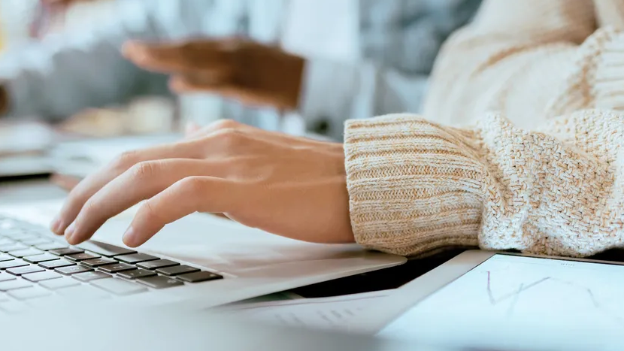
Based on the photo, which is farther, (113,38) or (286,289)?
(113,38)

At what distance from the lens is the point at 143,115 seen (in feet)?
6.85

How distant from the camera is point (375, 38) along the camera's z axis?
1296 millimetres

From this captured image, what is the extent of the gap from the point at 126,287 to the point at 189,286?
29mm

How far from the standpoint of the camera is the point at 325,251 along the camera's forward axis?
1.32ft

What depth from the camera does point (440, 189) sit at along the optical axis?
0.38 meters

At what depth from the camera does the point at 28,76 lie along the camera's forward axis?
155 cm

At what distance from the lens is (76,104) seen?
173cm

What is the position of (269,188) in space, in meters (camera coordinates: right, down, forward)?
(-0.03, 0.01, 0.39)

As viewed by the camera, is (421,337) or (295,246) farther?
(295,246)

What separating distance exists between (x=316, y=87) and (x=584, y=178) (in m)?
0.91

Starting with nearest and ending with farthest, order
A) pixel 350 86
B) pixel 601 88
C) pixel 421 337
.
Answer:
1. pixel 421 337
2. pixel 601 88
3. pixel 350 86

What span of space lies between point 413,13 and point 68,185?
796 mm

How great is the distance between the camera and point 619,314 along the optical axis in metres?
0.26

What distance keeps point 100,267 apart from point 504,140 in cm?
25

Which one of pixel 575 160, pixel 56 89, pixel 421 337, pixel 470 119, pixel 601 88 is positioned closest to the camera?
pixel 421 337

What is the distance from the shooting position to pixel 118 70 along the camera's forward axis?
6.13ft

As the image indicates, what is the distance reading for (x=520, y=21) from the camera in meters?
0.81

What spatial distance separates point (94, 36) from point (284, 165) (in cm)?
159

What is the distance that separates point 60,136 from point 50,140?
24 centimetres

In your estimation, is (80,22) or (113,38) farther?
(80,22)

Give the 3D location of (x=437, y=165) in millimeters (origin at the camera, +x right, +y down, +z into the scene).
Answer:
(75, -6, 379)

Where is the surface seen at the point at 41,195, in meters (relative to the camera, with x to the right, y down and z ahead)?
(-0.28, 0.02, 0.66)
